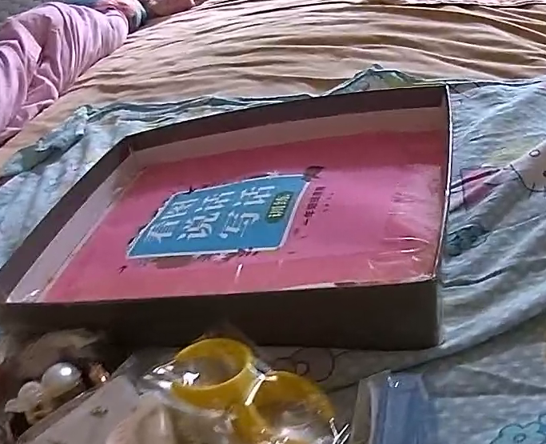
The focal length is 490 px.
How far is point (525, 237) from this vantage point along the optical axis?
24.4 cm

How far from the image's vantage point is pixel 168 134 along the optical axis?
456 mm

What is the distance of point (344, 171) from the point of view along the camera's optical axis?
34.9 cm

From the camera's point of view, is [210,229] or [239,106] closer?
[210,229]

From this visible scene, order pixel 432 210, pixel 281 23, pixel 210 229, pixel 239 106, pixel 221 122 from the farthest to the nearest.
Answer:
pixel 281 23, pixel 239 106, pixel 221 122, pixel 210 229, pixel 432 210

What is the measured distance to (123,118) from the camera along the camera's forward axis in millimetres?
664

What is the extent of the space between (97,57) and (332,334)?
123.0 centimetres

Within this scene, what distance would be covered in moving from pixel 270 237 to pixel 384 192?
7.8 cm

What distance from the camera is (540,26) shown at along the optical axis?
540 mm

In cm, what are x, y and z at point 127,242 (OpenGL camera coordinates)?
(-11.1, -1.1, -36.6)

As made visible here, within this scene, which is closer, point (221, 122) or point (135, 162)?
point (221, 122)

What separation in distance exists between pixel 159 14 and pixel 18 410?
157.1 centimetres

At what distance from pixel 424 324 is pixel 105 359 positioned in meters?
0.17

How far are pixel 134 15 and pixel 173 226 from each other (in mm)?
1343

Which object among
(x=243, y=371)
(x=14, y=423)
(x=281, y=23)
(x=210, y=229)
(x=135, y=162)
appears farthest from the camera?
(x=281, y=23)

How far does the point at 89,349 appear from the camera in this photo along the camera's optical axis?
0.25 m

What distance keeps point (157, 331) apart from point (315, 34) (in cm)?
59.6

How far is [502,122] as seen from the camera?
0.34m

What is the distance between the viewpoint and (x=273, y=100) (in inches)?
20.55

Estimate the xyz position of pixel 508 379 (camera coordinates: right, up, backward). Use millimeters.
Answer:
(96, -62, -177)

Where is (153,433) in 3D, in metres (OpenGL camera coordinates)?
(-0.051, -0.083, -0.183)

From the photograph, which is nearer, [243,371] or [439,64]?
[243,371]

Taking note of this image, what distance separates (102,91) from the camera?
0.89 m
